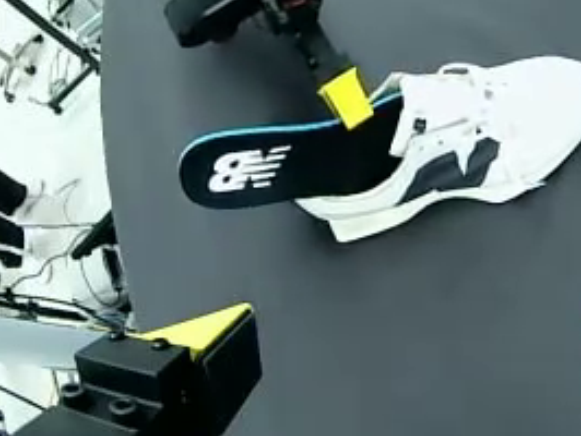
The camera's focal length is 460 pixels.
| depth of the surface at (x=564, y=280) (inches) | 13.5 |
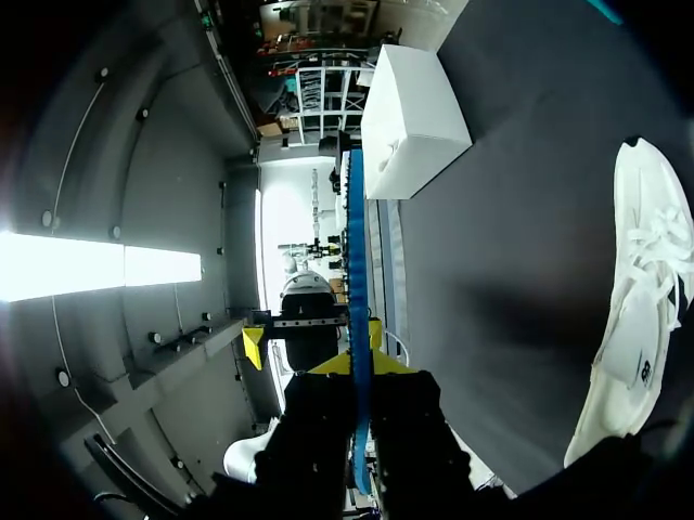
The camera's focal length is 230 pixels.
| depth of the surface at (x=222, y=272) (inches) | 163.5 |
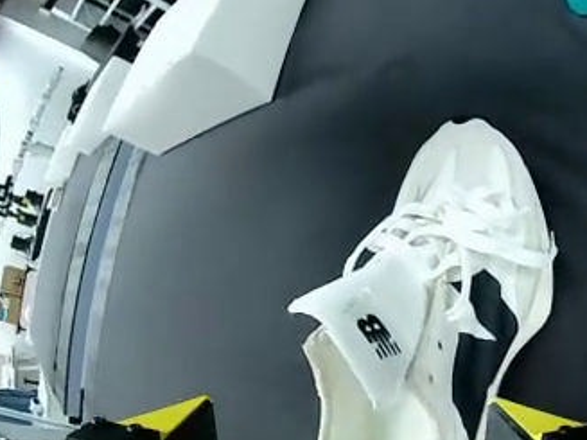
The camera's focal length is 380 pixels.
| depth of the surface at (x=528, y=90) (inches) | 10.0 |
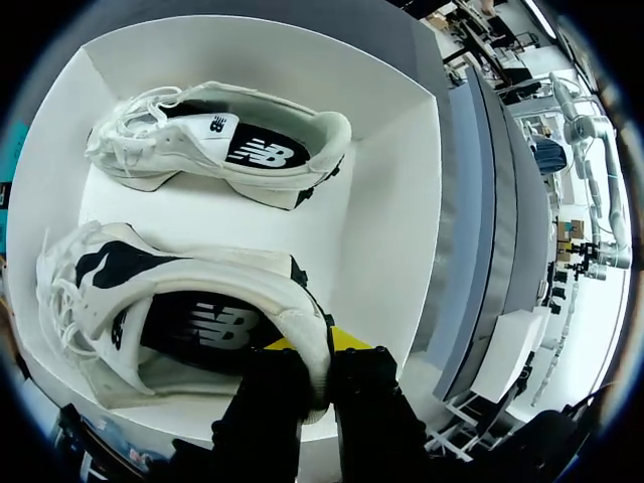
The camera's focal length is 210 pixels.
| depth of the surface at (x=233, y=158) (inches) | 6.8 |
